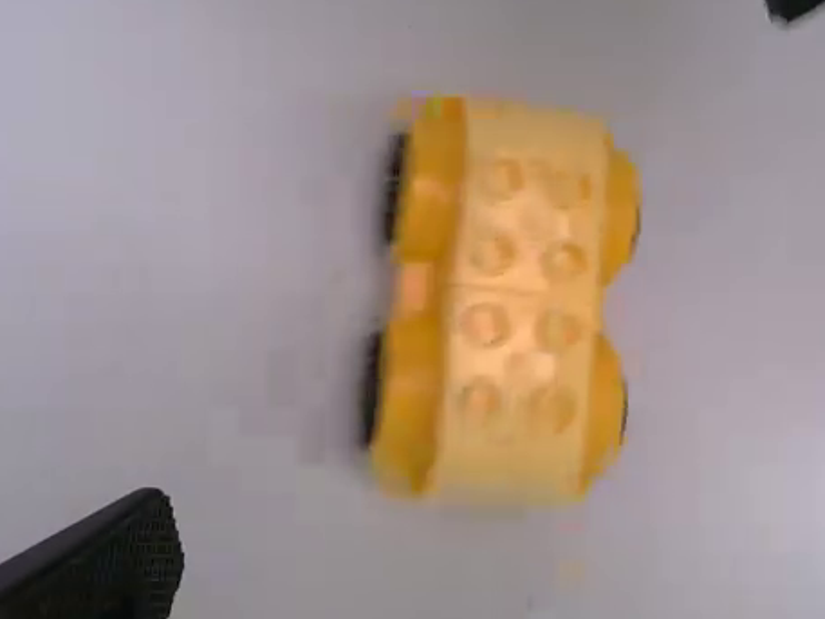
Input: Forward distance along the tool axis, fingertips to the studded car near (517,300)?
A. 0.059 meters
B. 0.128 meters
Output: A
